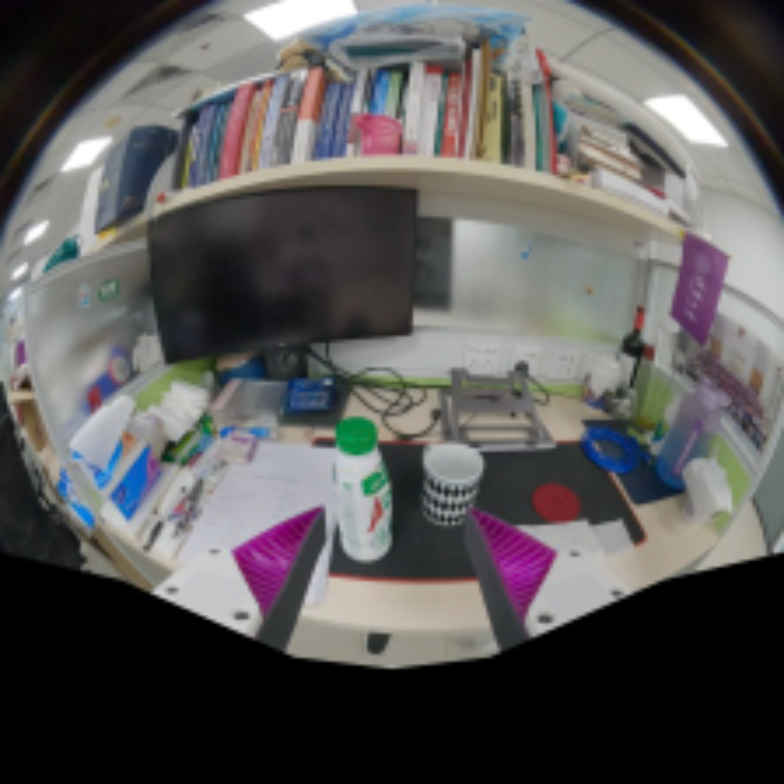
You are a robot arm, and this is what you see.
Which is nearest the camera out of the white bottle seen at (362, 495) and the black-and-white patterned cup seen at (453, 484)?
The white bottle

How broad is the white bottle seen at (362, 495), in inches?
Approx. 2.2 inches

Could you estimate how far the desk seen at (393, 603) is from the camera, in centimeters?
Approx. 30.1 centimeters

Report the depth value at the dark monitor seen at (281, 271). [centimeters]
Approx. 53.8 centimeters

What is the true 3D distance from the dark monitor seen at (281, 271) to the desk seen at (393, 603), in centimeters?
Approx. 58.5 centimeters

